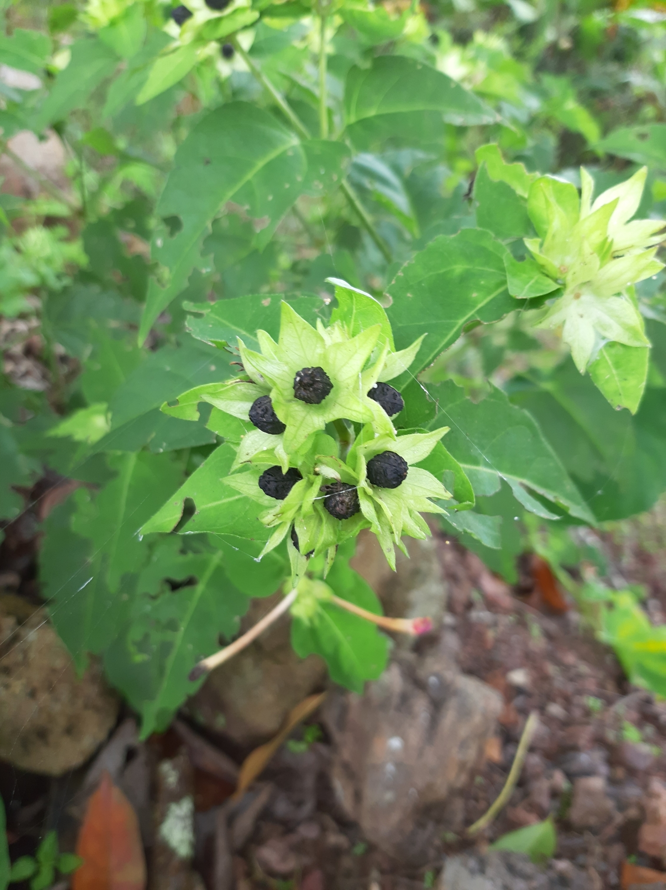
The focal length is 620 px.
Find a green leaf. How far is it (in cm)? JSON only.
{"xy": [216, 180], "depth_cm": 15.2}
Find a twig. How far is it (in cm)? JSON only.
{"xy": [510, 777], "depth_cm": 24.8}
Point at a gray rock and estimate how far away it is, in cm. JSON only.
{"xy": [407, 748], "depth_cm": 23.1}
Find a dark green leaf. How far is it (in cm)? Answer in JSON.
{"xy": [447, 293], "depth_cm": 13.0}
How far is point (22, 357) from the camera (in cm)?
32.2
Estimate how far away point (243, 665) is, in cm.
23.4
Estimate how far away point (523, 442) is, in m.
0.134
